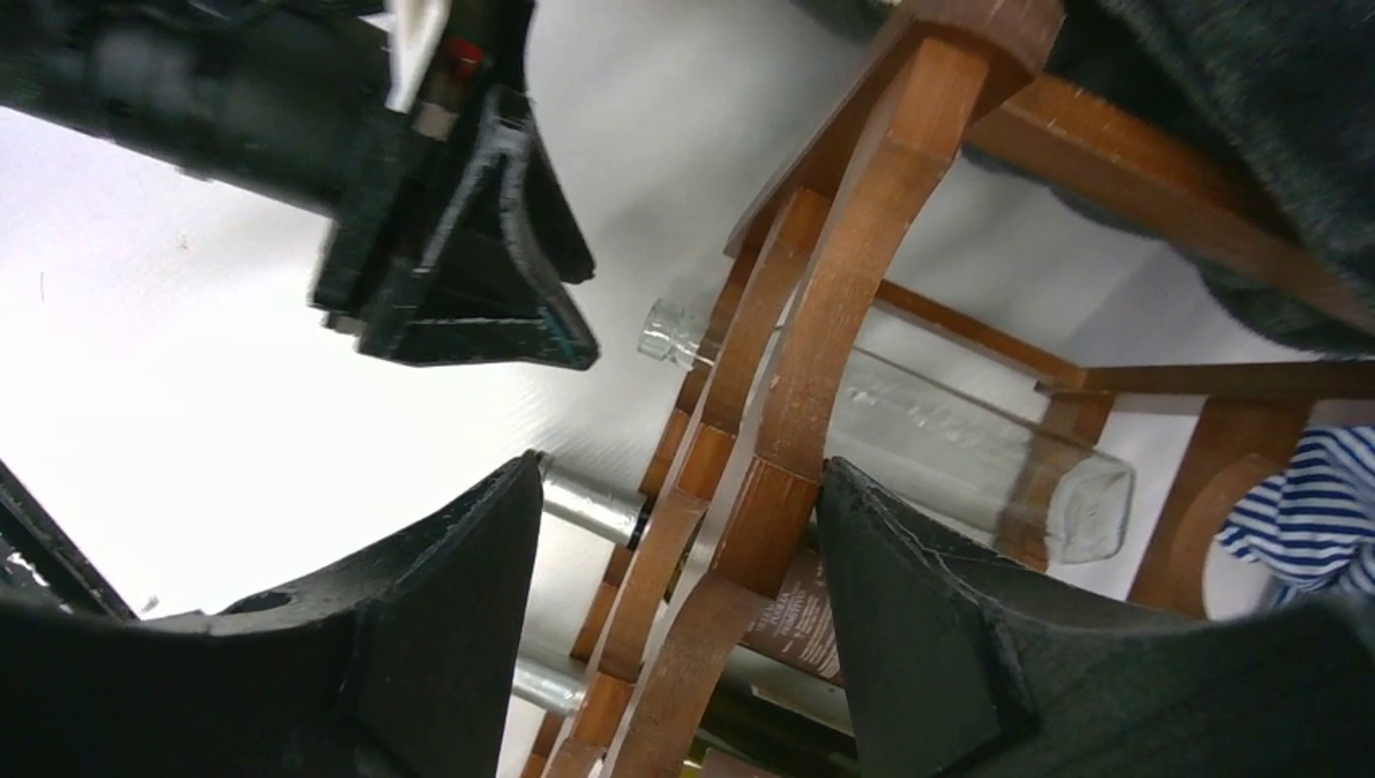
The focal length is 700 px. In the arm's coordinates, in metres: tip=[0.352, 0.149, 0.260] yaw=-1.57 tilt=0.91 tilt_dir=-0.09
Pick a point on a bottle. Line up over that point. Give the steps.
Bottle: pixel (947, 449)
Where the gripper would land: (633, 427)
Offset right in the picture ≈ 0.185 m
Offset up in the picture ≈ -0.014 m
Picture right, in the arm's axes = (cos(yaw), sin(yaw)) = (cos(-1.57), sin(-1.57)) = (0.001, -1.000)
Picture up, in the arm's axes = (-sin(yaw), cos(yaw)) = (1.000, 0.001)
Move = offset right * picture right + offset up * picture up = 0.185 * (0.001, -1.000) + (-0.014) * (1.000, 0.001) = (-0.014, -0.185) m
Goal = tip + move = (0.352, 0.149) + (-0.014, -0.185) = (0.338, -0.036) m
Distance to move = sqrt((-0.014)^2 + (-0.185)^2) = 0.186 m
Lined up before moving (within 0.02 m)? 0.186 >= 0.02, so no
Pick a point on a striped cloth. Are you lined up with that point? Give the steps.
Striped cloth: pixel (1301, 525)
Where the gripper would land: (633, 427)
Offset right in the picture ≈ 0.371 m
Offset up in the picture ≈ -0.056 m
Picture right, in the arm's axes = (cos(yaw), sin(yaw)) = (cos(-1.57), sin(-1.57)) = (0.001, -1.000)
Picture up, in the arm's axes = (-sin(yaw), cos(yaw)) = (1.000, 0.001)
Move = offset right * picture right + offset up * picture up = 0.371 * (0.001, -1.000) + (-0.056) * (1.000, 0.001) = (-0.056, -0.371) m
Goal = tip + move = (0.352, 0.149) + (-0.056, -0.371) = (0.296, -0.222) m
Distance to move = sqrt((-0.056)^2 + (-0.371)^2) = 0.375 m
Lined up (within 0.02 m)? 0.375 >= 0.02, so no
